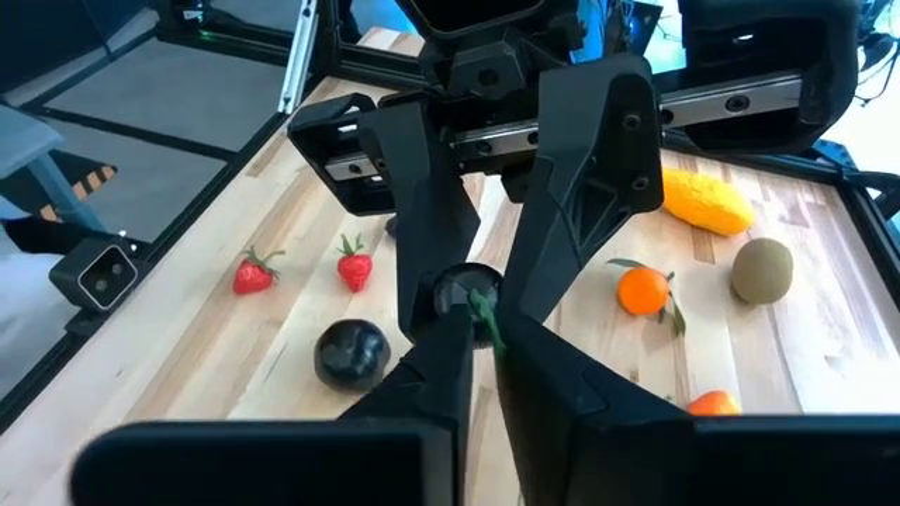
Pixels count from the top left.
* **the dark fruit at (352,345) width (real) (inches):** 2
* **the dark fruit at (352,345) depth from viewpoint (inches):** 13
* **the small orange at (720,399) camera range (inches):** 14
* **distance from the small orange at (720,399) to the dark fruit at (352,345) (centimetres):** 29
